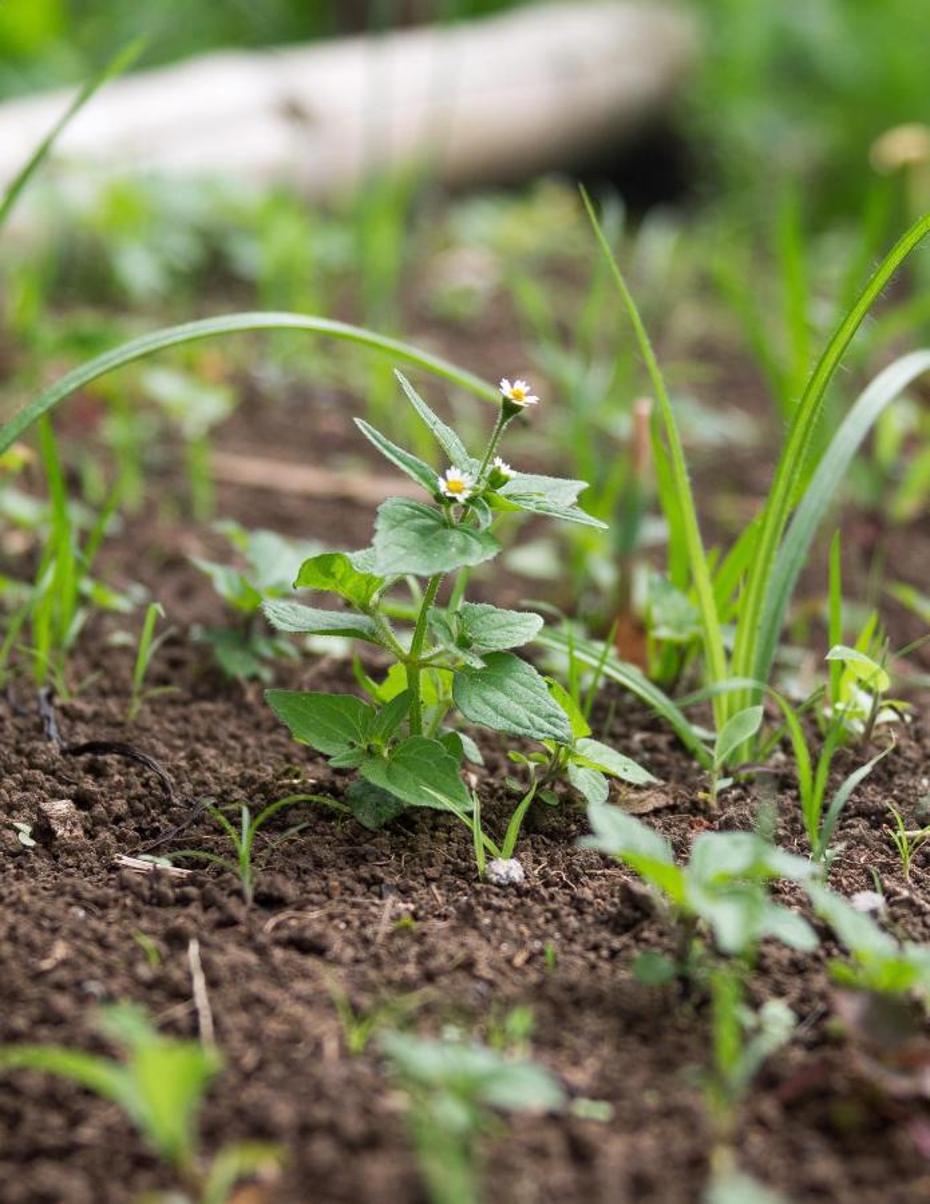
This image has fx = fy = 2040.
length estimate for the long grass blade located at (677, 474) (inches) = 6.8
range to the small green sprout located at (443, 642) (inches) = 22.9
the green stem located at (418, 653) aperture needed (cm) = 0.3
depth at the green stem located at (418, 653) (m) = 0.589
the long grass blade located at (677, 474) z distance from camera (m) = 0.643
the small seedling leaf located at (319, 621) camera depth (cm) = 58.8
